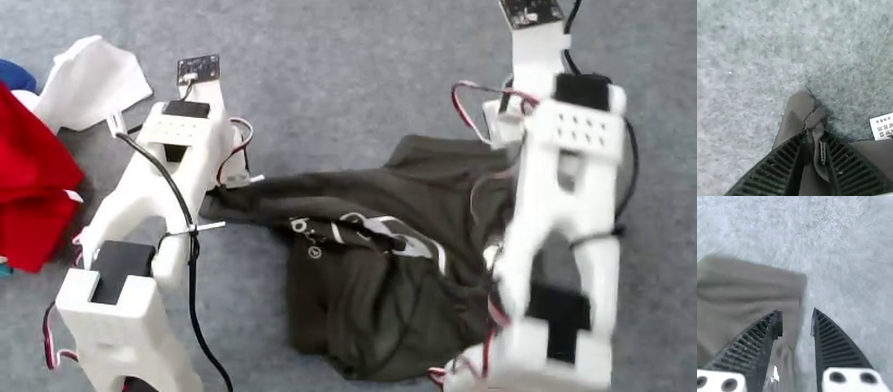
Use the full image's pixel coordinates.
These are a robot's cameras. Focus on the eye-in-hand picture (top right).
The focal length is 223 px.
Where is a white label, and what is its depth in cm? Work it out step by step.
Location: (886, 126)
Endpoints: (882, 115), (888, 138)
Apparent size = √((888 - 882)² + (138 - 115)²) = 24 px
Actual size ≈ 1.4 cm
Distance from the camera = focal length · actual size / apparent size = 223 · 1.4 / 24 = 13.0 cm
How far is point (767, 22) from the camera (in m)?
0.11
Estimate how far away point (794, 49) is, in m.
0.11
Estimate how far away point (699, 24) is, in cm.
10.6
